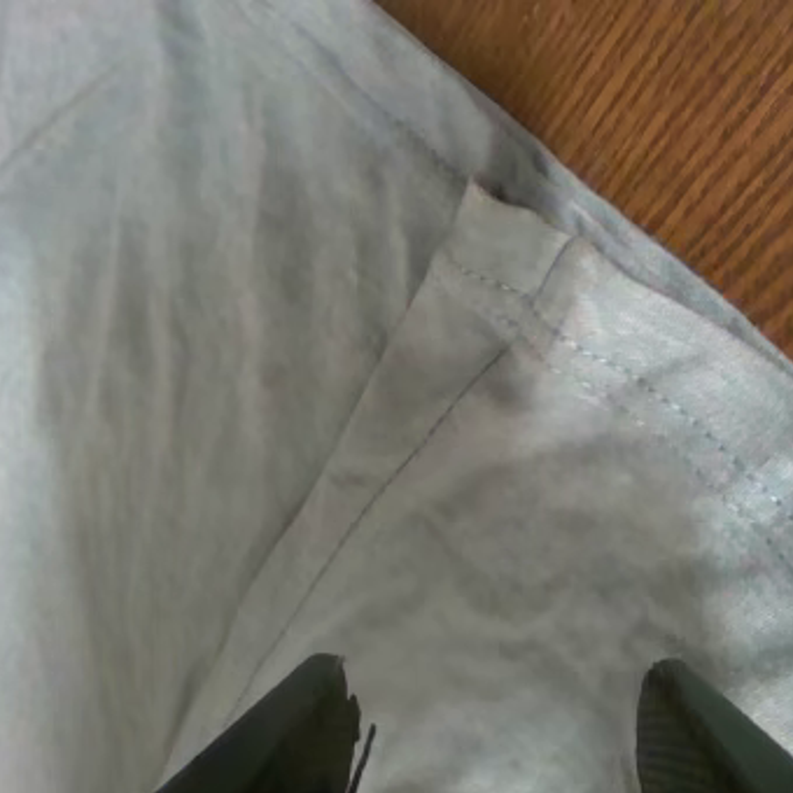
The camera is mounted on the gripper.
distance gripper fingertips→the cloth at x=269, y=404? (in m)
0.114
